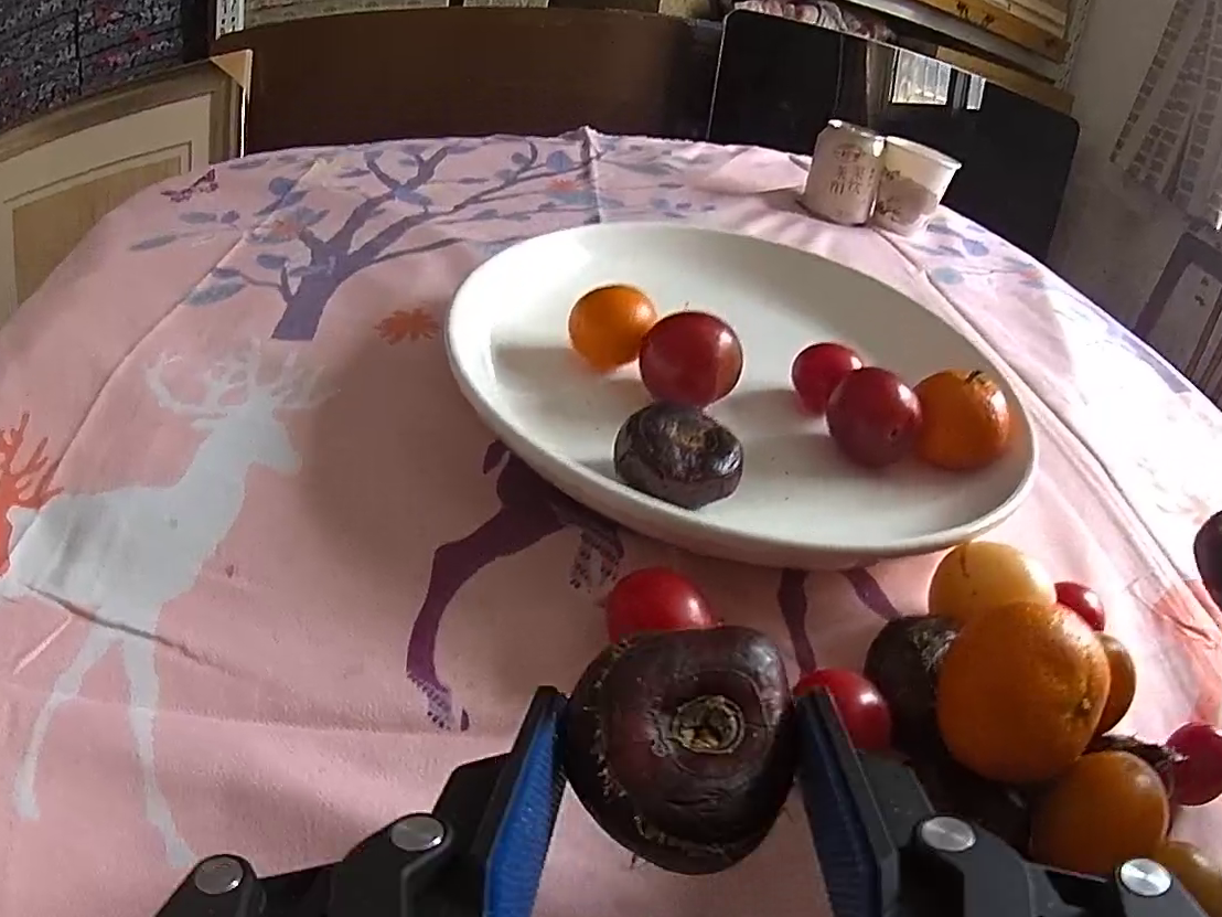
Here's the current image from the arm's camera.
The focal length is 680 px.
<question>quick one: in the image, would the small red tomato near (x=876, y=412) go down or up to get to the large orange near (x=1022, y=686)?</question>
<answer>down</answer>
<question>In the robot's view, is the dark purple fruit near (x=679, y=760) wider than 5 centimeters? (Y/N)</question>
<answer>N</answer>
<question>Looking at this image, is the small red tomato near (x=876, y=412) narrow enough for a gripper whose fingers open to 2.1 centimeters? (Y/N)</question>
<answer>N</answer>
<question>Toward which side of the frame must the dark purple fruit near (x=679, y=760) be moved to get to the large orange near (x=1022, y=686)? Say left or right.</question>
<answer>right</answer>
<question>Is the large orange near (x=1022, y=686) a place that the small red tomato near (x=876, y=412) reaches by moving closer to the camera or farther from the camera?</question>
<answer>closer</answer>
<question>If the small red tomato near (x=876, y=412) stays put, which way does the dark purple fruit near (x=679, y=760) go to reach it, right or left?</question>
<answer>right</answer>
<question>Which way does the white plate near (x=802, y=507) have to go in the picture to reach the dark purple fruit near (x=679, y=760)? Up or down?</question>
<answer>down</answer>
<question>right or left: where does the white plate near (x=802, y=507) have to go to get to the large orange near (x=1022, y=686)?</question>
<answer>right</answer>
